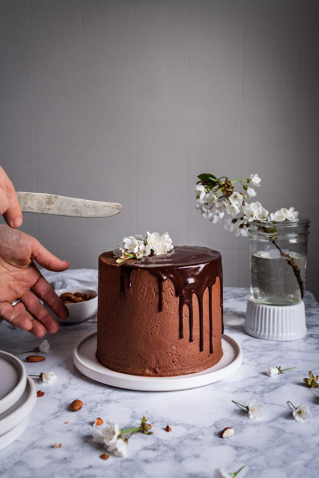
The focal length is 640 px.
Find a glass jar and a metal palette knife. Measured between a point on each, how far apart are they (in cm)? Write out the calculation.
Glass jar: at (278, 261), depth ≈ 87.3 cm
Metal palette knife: at (66, 205), depth ≈ 81.4 cm
Offset in the image plane ≈ 28.9 cm
Depth offset = 87.3 - 81.4 = 5.9 cm
Straight-line distance = sqrt(offset in the image plane^2 + depth offset^2) = sqrt(28.9^2 + 5.9^2) = 29.5 cm
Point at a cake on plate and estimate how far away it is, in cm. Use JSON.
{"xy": [160, 312], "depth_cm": 75.2}
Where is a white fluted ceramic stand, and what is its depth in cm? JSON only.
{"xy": [275, 320], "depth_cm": 88.0}
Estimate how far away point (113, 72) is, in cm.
130.2
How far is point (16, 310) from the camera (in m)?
0.868
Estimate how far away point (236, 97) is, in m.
1.277
